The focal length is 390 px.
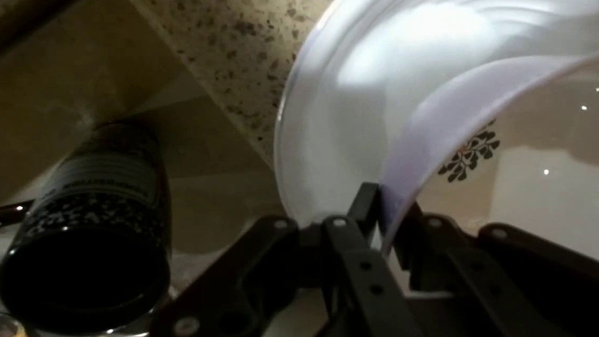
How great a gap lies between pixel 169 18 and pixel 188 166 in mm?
211

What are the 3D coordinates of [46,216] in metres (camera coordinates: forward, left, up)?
(0.197, 0.126, -0.024)

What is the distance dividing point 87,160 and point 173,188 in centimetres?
12.8

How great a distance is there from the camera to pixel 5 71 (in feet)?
0.944

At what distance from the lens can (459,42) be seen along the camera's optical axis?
0.194 metres

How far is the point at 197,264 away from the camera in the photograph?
0.408m

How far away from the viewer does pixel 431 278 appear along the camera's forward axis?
0.116m

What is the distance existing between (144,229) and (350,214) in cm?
12.6

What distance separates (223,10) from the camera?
0.558ft

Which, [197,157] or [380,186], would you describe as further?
[197,157]

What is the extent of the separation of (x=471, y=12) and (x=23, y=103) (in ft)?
1.042

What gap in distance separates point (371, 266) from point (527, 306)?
3.4cm

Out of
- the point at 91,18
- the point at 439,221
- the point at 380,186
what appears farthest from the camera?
the point at 91,18

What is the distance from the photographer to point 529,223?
0.679 feet

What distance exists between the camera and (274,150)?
0.623 ft

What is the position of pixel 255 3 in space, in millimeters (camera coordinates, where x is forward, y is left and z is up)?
(172, 19, 73)

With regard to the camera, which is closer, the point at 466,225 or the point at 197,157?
the point at 466,225

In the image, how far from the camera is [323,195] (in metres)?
0.209

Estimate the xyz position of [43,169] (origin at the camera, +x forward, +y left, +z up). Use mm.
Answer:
(330, 214, -1)

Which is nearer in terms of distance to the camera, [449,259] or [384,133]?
[449,259]

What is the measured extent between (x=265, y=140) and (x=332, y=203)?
0.049 m

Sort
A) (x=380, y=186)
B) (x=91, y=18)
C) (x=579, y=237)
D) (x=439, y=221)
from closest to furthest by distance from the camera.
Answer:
(x=439, y=221)
(x=380, y=186)
(x=579, y=237)
(x=91, y=18)

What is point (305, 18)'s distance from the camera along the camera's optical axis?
181 millimetres
